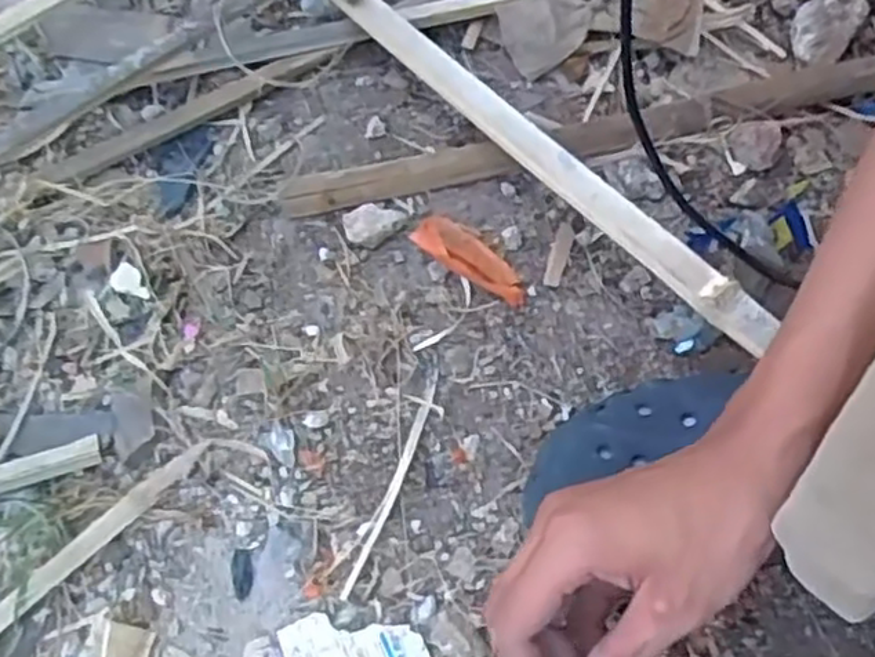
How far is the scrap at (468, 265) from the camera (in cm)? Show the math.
Edge pixels: (420, 221), (525, 298)
True span: about 8.1 cm
Span in pixels = sqrt((525 - 420)^2 + (298 - 221)^2) = 130 px
Focal length: about 860 px
Depth = focal length * true span / span in pixels = 860 * 8.1 / 130 = 53.6 cm
